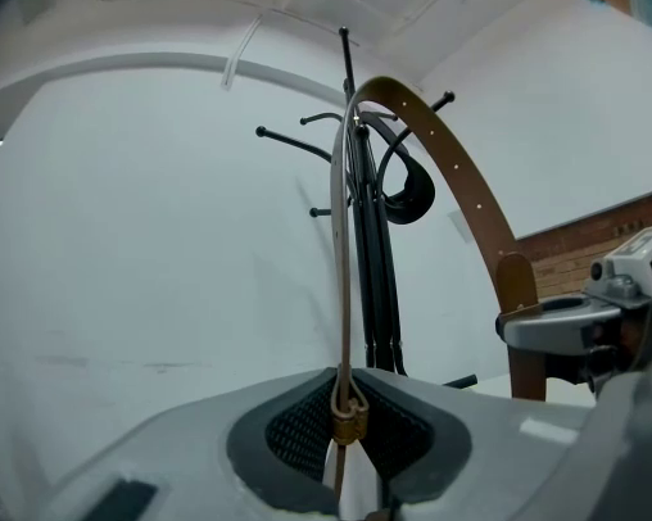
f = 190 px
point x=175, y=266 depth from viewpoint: 40.7 centimetres.
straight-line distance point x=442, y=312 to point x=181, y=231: 99.5 centimetres.
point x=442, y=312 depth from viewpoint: 76.6 centimetres.
